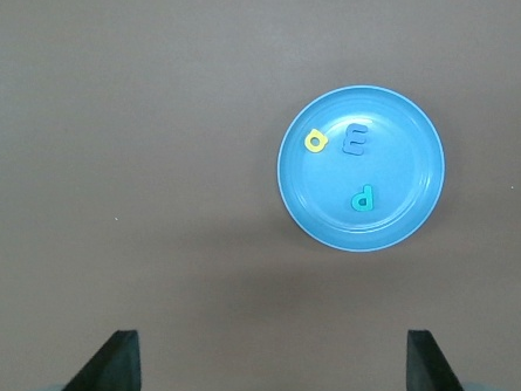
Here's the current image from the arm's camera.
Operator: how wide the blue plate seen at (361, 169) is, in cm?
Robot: about 19.5 cm
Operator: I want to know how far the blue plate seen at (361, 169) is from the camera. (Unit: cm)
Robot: about 55.2 cm
